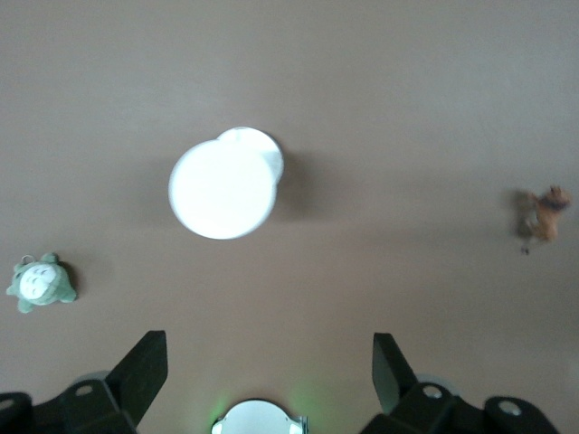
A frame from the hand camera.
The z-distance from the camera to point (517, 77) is 56.1 cm.
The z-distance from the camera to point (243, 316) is 67.4 cm.
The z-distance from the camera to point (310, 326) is 67.5 cm.
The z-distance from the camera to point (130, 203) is 62.9 cm.
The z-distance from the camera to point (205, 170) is 39.4 cm.
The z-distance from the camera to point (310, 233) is 63.2 cm.
